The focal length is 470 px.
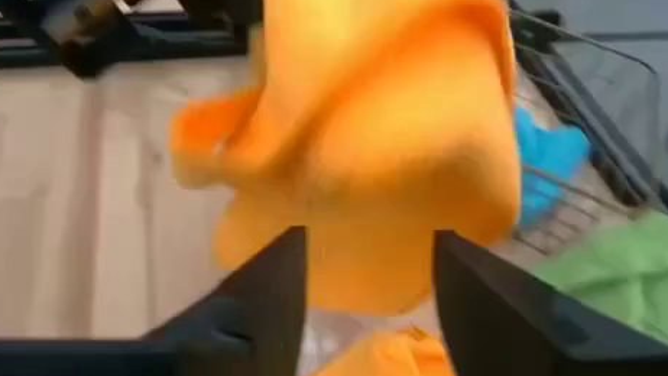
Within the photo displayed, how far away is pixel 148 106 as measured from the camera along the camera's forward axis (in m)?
0.502

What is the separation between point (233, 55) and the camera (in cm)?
57.0

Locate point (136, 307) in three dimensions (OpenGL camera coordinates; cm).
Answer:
(-15.9, -9.5, -37.8)

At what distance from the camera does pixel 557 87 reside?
1.956 ft

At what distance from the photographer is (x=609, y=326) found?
0.065 meters

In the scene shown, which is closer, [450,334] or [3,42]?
[450,334]

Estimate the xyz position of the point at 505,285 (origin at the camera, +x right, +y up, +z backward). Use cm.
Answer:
(2.8, -1.6, -7.6)

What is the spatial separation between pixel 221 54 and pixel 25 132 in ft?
0.751

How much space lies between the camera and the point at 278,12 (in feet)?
0.477

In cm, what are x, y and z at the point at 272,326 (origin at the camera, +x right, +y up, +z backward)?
(-0.9, -2.0, -6.8)

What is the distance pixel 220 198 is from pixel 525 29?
1.617 ft

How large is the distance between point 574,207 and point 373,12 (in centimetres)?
44.5

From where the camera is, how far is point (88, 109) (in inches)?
19.27

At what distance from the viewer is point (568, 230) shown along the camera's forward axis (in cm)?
48.3

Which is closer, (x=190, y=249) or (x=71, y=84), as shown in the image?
(x=190, y=249)

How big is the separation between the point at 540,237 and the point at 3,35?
0.624 metres

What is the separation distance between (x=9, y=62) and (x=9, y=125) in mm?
90

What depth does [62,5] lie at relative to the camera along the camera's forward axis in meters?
0.174

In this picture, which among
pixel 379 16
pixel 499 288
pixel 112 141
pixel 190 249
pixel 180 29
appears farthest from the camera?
pixel 180 29

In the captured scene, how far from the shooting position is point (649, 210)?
0.446 meters

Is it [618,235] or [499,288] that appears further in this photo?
[618,235]

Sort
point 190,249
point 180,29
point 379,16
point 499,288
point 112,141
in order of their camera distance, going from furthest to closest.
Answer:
point 180,29, point 112,141, point 190,249, point 379,16, point 499,288

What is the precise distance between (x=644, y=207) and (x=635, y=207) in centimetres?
1.2
